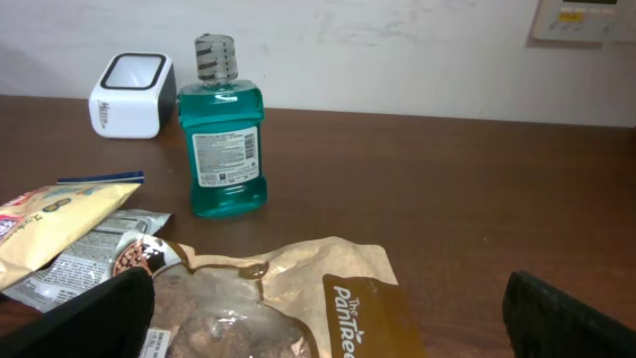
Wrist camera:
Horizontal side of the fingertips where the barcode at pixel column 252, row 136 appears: left
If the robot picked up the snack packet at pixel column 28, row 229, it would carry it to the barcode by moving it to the right in the frame.
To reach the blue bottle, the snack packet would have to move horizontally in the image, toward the right.
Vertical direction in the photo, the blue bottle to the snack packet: down.
